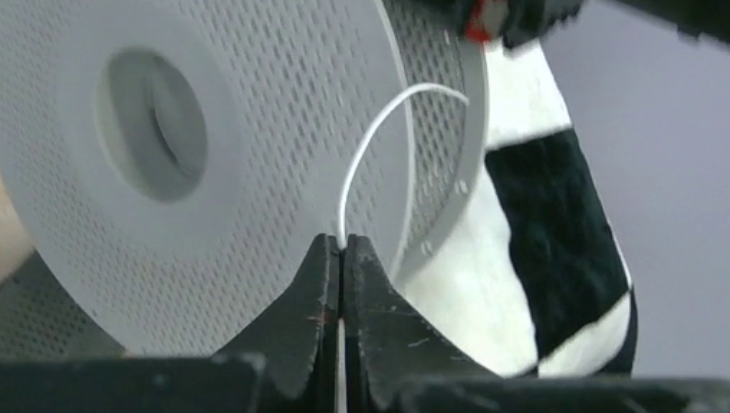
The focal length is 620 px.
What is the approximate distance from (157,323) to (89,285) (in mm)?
39

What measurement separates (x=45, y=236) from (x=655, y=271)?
2.285 feet

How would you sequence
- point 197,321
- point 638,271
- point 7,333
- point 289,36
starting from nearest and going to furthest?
point 289,36 < point 197,321 < point 7,333 < point 638,271

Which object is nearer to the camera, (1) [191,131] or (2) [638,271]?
(1) [191,131]

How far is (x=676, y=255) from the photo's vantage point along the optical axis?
29.01 inches

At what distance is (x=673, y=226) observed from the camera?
723mm

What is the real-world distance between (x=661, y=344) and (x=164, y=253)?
73.7 centimetres

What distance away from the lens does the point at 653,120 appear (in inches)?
26.88

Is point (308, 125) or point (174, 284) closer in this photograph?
point (308, 125)

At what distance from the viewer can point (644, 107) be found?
2.235 feet

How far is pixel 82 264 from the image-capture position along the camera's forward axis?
0.26 m

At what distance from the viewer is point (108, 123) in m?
0.22

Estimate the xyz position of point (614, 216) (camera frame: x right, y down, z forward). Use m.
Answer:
(0.298, 0.011, 0.755)

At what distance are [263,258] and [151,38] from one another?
0.08m

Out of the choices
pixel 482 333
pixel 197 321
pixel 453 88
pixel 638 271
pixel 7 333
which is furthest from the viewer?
pixel 638 271

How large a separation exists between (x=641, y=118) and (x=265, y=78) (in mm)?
614

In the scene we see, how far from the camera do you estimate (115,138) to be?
224mm

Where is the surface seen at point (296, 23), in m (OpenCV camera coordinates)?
(-0.019, -0.050, 0.167)

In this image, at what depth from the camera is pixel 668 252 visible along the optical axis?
73.9 cm

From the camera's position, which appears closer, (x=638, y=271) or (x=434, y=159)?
(x=434, y=159)

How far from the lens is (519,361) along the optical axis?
0.42 meters

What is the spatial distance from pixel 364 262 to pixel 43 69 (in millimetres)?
170

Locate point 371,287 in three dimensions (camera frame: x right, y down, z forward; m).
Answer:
(0.001, 0.013, 0.106)
